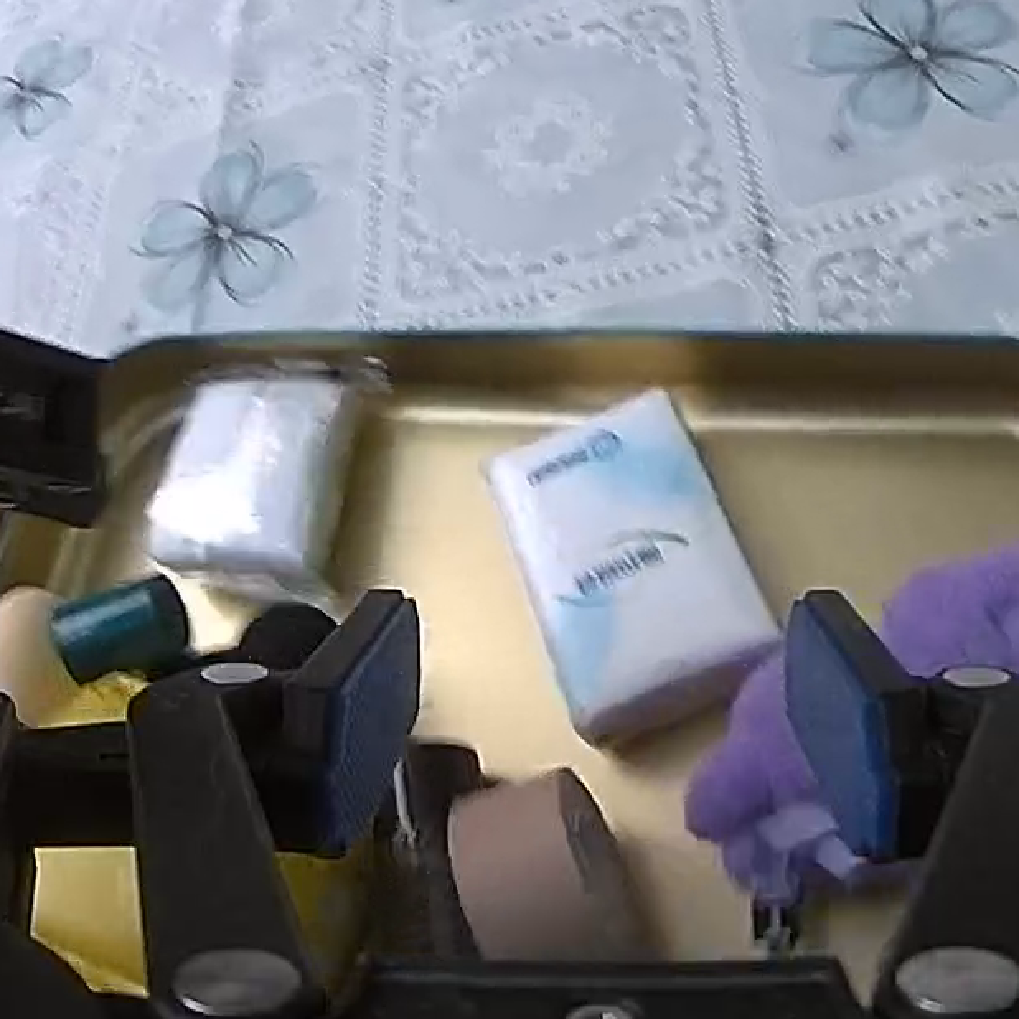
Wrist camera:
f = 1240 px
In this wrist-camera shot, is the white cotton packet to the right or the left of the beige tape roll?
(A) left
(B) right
A
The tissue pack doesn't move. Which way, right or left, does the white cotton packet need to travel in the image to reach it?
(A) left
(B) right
B
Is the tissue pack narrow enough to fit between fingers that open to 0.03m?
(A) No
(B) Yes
A
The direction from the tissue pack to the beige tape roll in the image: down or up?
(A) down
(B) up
A
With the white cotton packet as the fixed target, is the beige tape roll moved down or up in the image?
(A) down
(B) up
B
